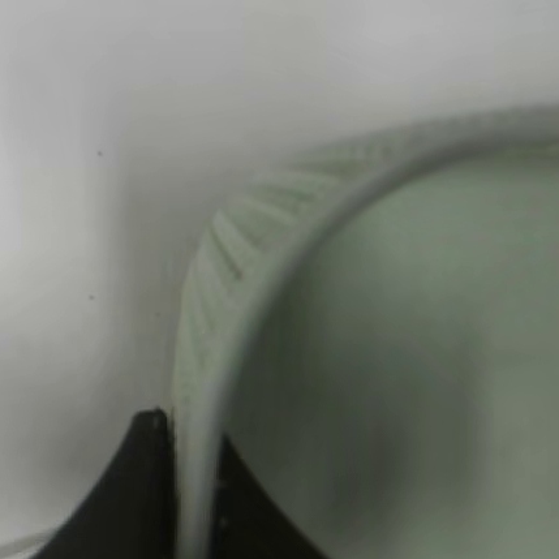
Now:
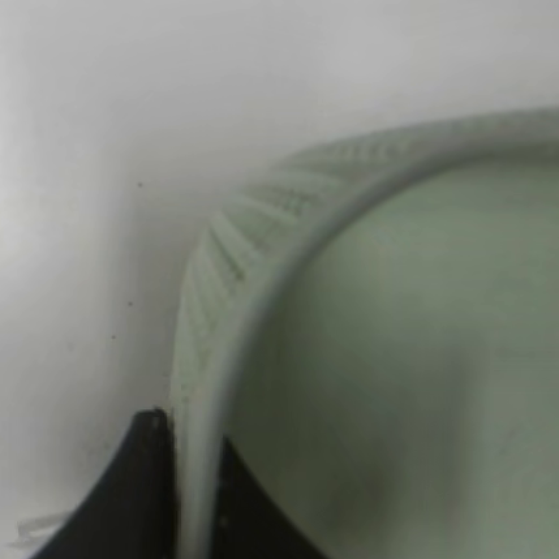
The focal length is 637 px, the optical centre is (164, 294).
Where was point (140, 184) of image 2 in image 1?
[105, 149]
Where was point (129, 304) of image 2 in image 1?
[97, 296]
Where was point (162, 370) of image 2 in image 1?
[139, 374]
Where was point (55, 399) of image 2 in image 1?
[12, 410]
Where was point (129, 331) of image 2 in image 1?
[98, 329]
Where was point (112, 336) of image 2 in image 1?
[78, 335]
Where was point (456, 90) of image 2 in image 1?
[499, 24]
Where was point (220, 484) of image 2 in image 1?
on the gripper
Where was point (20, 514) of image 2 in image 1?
out of view
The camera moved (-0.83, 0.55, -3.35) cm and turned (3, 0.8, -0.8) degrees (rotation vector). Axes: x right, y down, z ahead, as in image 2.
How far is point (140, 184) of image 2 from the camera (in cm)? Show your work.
Match in image 1: (105, 149)
Lens distortion: small
Corrected for the turn = (105, 149) rotated by (-3, -0.8, 0.8) degrees = (98, 183)
Disparity in x = 98 - 140 = -42 px
Pixels from centre = 98 - 164 = -66 px
Depth = (focal length * move right - pixels from centre * move ahead) / disparity = (637 * (-0.83) - (-66) * (-3.35)) / (-42) = (-528.71 - 221.1) / (-42) = -749.81 / (-42) = 17.9 cm
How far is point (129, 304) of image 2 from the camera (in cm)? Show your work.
Match in image 1: (97, 296)
Lens distortion: small
Corrected for the turn = (97, 296) rotated by (-3, -0.8, 0.8) degrees = (88, 328)
Disparity in x = 88 - 129 = -41 px
Pixels from centre = 88 - 164 = -76 px
Depth = (focal length * move right - pixels from centre * move ahead) / disparity = (637 * (-0.83) - (-76) * (-3.35)) / (-41) = (-528.71 - 254.6) / (-41) = -783.31 / (-41) = 19.1 cm
